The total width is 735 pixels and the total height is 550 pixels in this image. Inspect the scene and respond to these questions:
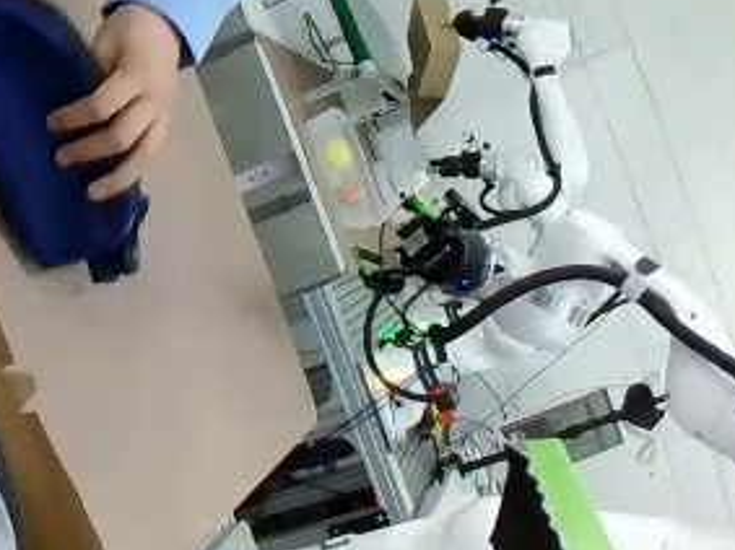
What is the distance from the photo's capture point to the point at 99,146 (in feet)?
2.07

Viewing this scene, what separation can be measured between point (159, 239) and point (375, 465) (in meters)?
1.23

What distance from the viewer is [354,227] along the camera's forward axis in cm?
211.6

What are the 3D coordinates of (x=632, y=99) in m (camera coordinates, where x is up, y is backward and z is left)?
(0.612, -3.270, -0.965)

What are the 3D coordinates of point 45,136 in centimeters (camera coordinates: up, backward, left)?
(10.1, -64.8, 23.1)

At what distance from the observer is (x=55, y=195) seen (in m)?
0.66

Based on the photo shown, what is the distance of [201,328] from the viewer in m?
0.95

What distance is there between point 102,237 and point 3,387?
23.9 centimetres

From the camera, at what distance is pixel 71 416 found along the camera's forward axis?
0.66m

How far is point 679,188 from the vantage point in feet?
10.71

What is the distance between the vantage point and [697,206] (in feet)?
10.69

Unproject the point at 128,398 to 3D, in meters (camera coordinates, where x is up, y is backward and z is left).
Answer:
(-0.102, -0.750, 0.193)

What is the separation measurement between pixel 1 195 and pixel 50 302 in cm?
9.0

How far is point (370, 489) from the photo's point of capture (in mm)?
2464

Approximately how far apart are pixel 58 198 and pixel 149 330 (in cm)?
20.1

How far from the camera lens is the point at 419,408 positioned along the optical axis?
7.283 feet
